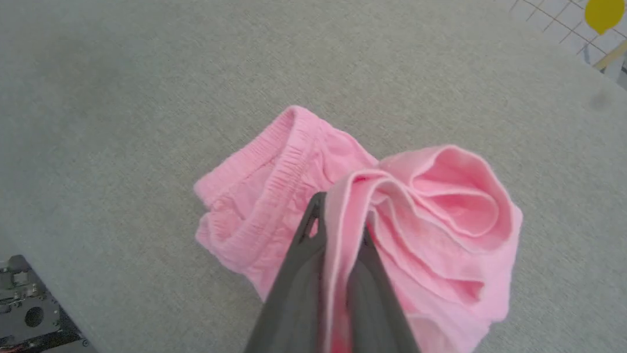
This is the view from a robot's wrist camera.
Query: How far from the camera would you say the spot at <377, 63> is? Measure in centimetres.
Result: 24.4 centimeters
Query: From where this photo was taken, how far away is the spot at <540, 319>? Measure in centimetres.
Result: 17.8 centimeters
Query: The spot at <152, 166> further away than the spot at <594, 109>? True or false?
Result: False
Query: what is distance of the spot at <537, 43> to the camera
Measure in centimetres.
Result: 27.4 centimeters
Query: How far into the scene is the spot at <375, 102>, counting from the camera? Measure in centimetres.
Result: 22.9 centimeters
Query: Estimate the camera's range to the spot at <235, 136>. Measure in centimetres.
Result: 21.5 centimeters
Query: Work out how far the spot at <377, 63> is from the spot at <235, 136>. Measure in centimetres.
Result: 13.5 centimeters
